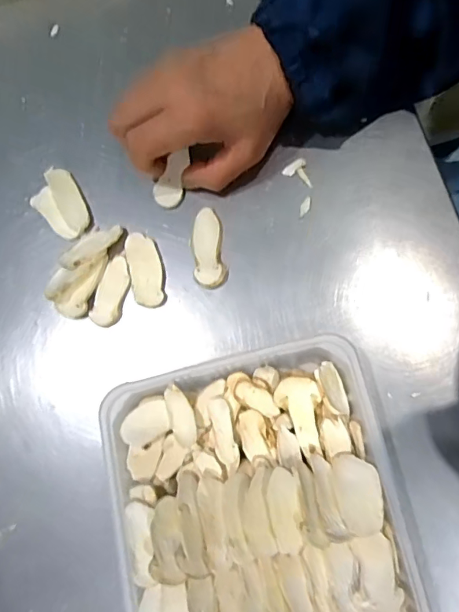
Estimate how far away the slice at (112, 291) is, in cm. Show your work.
Edge pixels: (123, 256), (100, 327)
Real span ~ 5.1 cm
Span in pixels = sqrt((123 - 100)**2 + (327 - 256)**2) = 75 px
Focal length ~ 460 px
Distance = focal length * real span / span in pixels = 460 * 5.1 / 75 = 31.3 cm
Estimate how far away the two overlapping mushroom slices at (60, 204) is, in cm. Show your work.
Edge pixels: (43, 175), (89, 226)
Real span ~ 5.0 cm
Span in pixels = sqrt((89 - 43)**2 + (226 - 175)**2) = 69 px
Distance = focal length * real span / span in pixels = 460 * 5.0 / 69 = 33.3 cm
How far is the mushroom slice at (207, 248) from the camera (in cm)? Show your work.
Edge pixels: (205, 207), (211, 288)
Real span ~ 5.7 cm
Span in pixels = sqrt((211 - 205)**2 + (288 - 207)**2) = 81 px
Distance = focal length * real span / span in pixels = 460 * 5.7 / 81 = 32.4 cm
